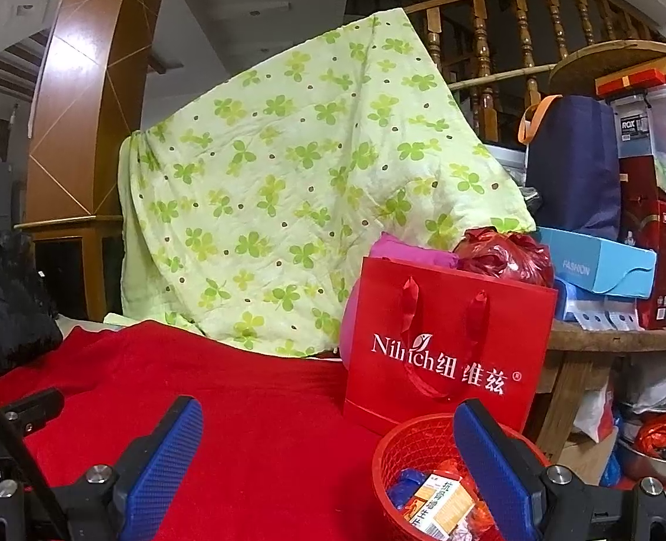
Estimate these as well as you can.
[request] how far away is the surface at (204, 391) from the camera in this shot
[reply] The surface at (204, 391) sits about 805 mm away.
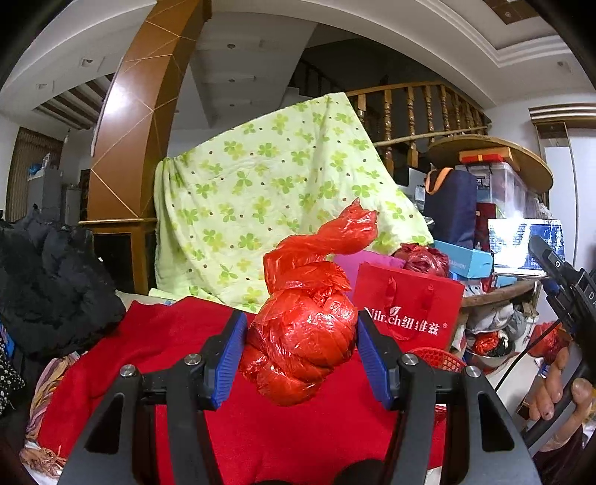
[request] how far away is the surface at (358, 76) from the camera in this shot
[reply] The surface at (358, 76) sits about 3344 mm away.
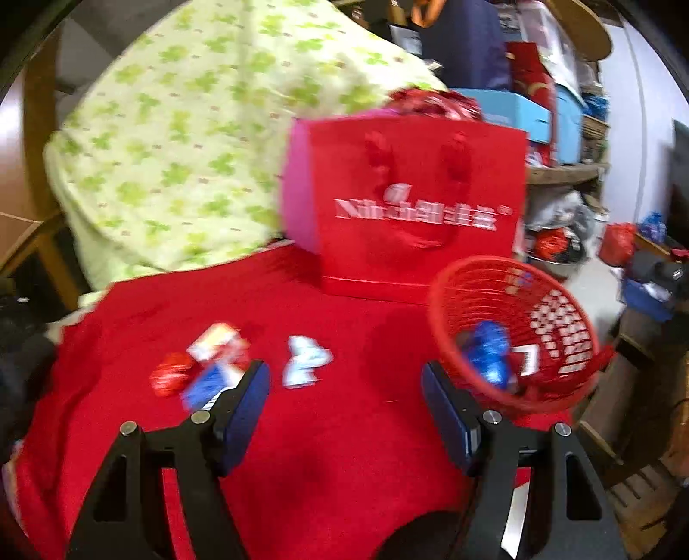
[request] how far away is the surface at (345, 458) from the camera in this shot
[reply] The surface at (345, 458) sits about 288 mm away.
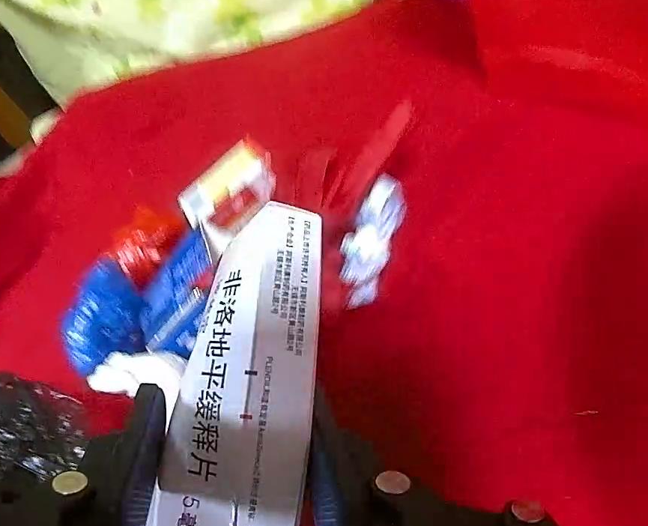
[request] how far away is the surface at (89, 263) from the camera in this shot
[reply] The surface at (89, 263) sits about 500 mm away.
